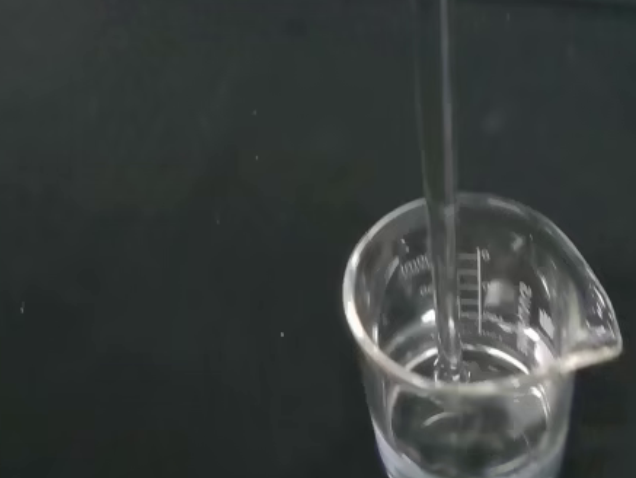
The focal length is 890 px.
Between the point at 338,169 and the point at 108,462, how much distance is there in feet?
0.551

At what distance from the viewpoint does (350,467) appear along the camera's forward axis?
32.9 cm

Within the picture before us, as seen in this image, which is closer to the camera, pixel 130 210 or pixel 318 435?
pixel 318 435

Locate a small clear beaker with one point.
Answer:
[473,367]

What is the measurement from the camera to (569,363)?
234mm

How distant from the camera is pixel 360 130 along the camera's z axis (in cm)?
43.4

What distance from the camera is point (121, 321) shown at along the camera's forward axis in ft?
1.254

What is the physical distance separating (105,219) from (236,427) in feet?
0.433

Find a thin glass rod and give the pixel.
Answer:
(440,162)

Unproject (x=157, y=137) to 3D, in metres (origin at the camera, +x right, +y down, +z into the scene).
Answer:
(-0.082, -0.052, 0.450)

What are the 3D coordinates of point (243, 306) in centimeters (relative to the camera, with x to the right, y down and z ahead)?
(-3.2, 2.9, 37.8)

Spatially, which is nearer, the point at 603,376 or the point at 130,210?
the point at 603,376

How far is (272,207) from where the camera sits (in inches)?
16.17

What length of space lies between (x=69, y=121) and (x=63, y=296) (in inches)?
4.54

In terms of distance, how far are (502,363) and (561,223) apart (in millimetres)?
88

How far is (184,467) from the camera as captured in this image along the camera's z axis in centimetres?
33.7

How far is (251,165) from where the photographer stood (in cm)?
42.9

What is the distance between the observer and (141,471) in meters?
0.338

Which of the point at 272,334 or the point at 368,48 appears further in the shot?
the point at 368,48
